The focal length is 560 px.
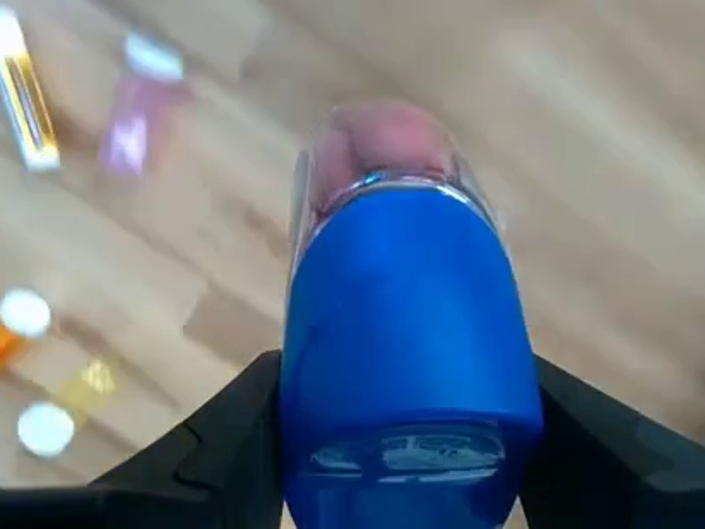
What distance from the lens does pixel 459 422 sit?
0.07 meters

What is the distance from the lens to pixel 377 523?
0.09m

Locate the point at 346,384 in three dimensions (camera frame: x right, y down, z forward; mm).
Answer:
(-1, 17, 78)

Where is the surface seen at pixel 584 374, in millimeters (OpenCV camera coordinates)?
(131, 62, 313)

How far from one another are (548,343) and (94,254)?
260 millimetres

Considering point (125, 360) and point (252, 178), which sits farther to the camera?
point (125, 360)

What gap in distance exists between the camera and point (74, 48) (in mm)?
278

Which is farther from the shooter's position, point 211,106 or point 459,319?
point 211,106

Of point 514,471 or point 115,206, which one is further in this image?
point 115,206

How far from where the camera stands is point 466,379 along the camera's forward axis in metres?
0.08

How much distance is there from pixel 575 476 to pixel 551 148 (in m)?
0.23

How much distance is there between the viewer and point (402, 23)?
264mm

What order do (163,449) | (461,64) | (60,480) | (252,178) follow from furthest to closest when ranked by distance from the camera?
(60,480)
(252,178)
(461,64)
(163,449)

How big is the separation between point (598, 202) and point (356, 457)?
0.25m

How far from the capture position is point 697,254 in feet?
0.95

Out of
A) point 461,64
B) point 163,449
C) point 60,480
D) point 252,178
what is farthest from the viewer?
point 60,480

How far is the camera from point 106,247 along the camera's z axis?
30.9cm

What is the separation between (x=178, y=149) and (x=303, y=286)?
0.22 m

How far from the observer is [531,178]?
0.926ft

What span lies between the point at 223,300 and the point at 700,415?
281mm

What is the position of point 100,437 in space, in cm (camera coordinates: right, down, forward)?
(-16.3, 11.1, 34.9)

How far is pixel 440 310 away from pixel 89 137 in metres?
0.27

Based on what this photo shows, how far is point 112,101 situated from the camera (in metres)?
0.28
